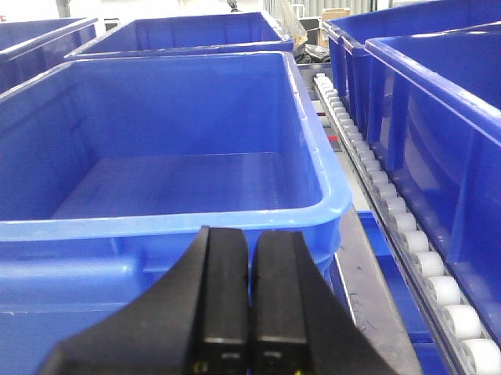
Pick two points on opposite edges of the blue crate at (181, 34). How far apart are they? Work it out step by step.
Physical span ≈ 35.0 cm
Edges: (97, 38), (281, 31)
Span in pixels = √((281 − 97)² + (38 − 31)²) = 184 px
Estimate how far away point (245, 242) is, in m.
0.12
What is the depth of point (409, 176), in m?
0.48
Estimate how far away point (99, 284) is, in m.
0.19
